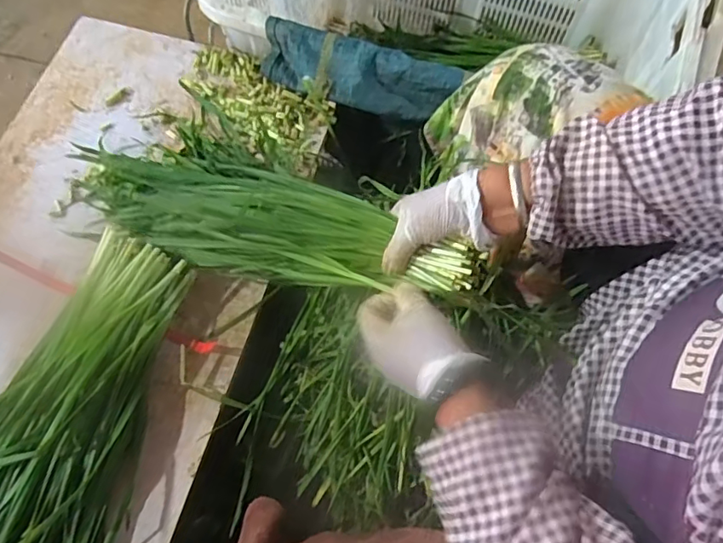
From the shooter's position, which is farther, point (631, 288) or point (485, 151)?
point (485, 151)

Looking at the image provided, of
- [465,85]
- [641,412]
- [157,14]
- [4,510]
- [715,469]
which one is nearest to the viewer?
[715,469]

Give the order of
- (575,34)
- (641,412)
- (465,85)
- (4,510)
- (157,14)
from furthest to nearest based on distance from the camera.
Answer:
(157,14) > (575,34) > (465,85) > (4,510) > (641,412)

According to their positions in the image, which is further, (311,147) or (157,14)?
(157,14)

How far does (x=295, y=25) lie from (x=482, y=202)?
396mm

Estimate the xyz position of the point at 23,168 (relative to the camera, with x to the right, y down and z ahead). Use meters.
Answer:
(-0.438, -0.133, 0.682)

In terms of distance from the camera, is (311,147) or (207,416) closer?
(207,416)

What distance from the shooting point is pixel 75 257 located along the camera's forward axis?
63.0 centimetres

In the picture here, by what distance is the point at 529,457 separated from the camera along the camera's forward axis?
1.171 feet

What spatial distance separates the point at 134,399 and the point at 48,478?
0.103 metres

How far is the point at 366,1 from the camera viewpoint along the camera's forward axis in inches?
45.25

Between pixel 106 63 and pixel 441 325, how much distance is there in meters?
0.627

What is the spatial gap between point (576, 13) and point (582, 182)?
0.763 m

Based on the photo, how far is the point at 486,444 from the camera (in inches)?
14.19

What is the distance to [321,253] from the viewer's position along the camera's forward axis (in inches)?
21.19

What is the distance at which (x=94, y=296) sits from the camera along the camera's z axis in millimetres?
562

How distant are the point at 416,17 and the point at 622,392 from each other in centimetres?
99.9

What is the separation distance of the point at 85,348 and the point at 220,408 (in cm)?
15.3

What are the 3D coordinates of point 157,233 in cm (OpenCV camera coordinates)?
(-22.7, -4.1, 58.5)

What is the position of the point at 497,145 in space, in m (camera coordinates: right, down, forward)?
(0.146, -0.135, 0.580)

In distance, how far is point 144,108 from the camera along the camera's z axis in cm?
71.9

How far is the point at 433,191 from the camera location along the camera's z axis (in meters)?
0.500

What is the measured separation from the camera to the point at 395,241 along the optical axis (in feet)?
1.660
